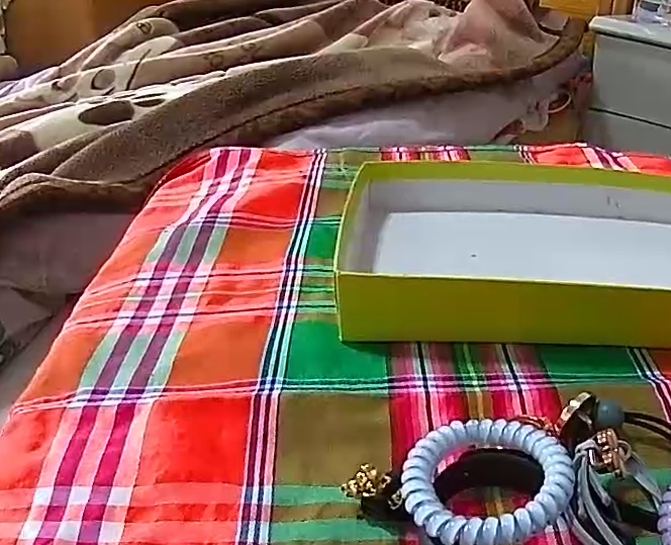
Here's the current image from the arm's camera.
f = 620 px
Q: Work out how far pixel (167, 249) is from the camera's viewpoint. (Unit: m)
A: 0.363
Q: Is pixel (551, 240) at a shallower depth than pixel (592, 516)? True or false?
A: false
Q: What is the depth value of pixel (34, 419)? (Unit: m)
A: 0.242
Q: Find the distance between pixel (247, 305) and the camera. (Unit: m)
A: 0.306
Q: Find the distance between pixel (34, 419) and pixel (551, 240). (Unit: m)
A: 0.285
Q: What depth does the camera see pixel (263, 175) at? (Unit: m)
A: 0.455
Q: Tell me the distance from the viewpoint to pixel (250, 343). (Unit: m)
A: 0.275
